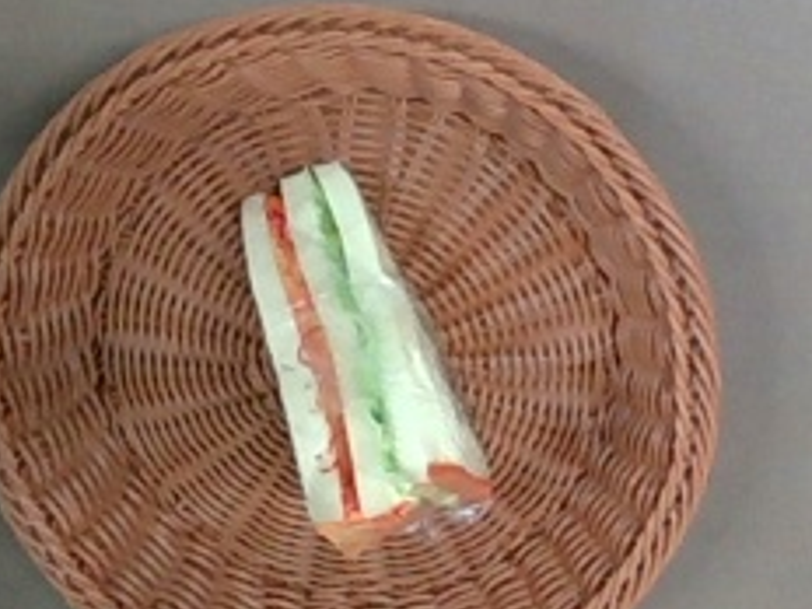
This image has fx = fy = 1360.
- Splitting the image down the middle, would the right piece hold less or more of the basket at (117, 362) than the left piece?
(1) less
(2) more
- 1
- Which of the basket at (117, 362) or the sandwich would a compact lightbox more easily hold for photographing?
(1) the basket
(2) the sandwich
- 2
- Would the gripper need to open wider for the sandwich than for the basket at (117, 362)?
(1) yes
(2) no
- 2
